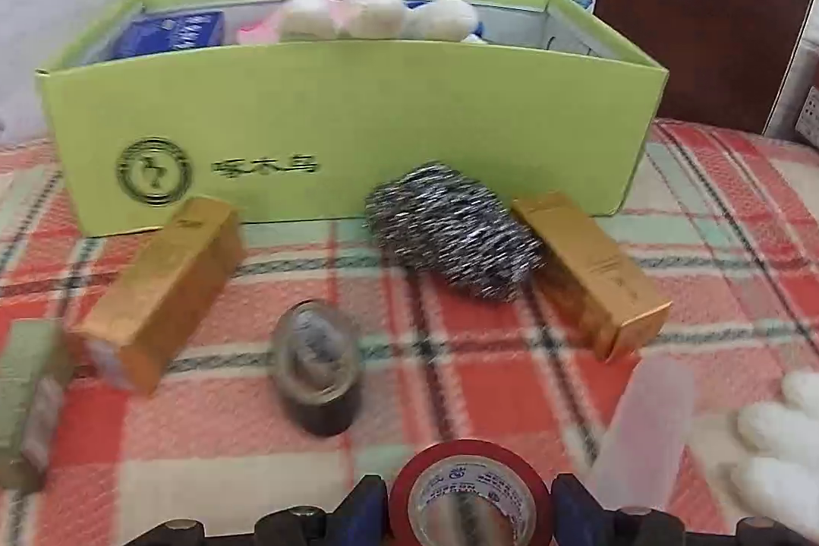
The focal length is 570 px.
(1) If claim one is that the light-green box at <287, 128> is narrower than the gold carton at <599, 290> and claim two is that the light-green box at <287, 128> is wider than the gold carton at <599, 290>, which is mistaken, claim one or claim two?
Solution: claim one
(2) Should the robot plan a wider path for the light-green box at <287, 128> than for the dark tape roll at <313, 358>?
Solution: yes
